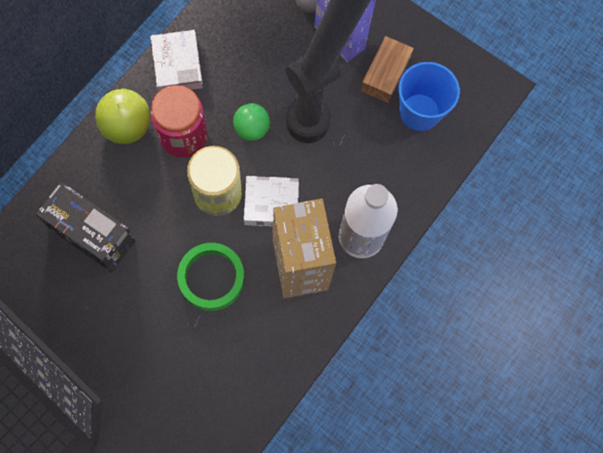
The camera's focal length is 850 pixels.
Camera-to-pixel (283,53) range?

1.38 m

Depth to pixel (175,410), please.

1.22 m

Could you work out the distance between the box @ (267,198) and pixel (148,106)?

0.23 m

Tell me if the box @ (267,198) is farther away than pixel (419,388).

No

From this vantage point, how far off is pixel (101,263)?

1.24 m

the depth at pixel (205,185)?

1.20 m

